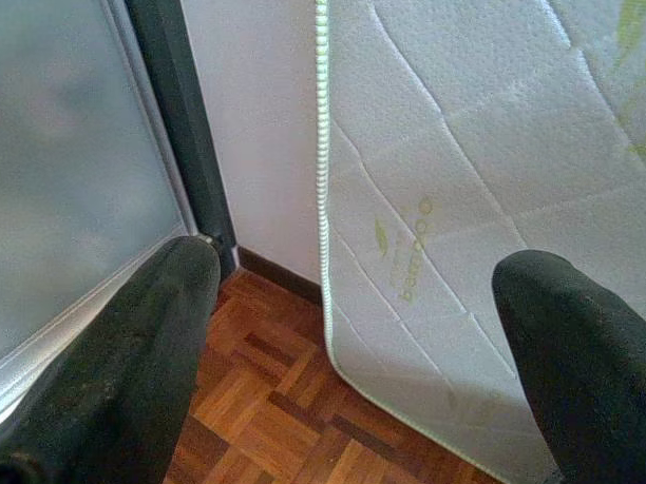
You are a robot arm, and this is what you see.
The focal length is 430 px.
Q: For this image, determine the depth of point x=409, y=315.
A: 0.545 m
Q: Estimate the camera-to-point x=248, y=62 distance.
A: 0.605 m
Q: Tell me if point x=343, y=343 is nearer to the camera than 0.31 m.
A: Nope
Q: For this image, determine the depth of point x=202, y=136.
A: 0.758 m
